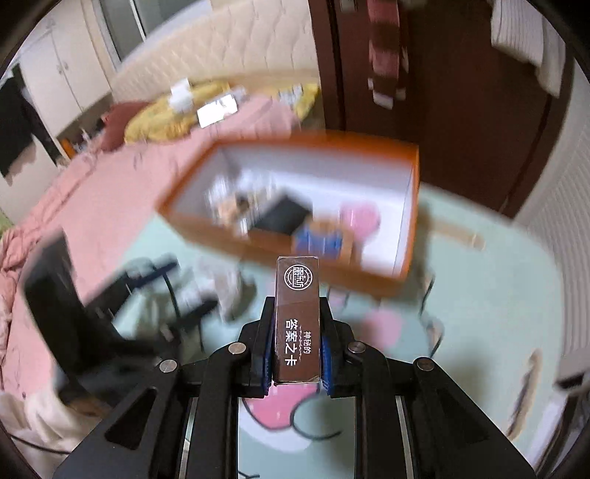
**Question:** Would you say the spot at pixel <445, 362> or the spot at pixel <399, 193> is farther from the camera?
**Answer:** The spot at pixel <399, 193>

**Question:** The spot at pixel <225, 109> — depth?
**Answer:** Approx. 0.684 m

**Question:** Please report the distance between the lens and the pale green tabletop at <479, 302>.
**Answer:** Approx. 0.163 m

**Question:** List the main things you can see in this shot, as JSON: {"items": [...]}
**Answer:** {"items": ["black gripper", "small box", "open bin", "table", "bed", "pillows", "second black gripper or robot arm, blurred", "cabinet"]}

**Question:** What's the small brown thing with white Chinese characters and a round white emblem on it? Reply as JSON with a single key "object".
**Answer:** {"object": "small brown box"}

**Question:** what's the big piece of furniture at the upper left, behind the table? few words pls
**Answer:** a bed with pink bedding

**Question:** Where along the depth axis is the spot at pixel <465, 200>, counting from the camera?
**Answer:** Approx. 0.648 m

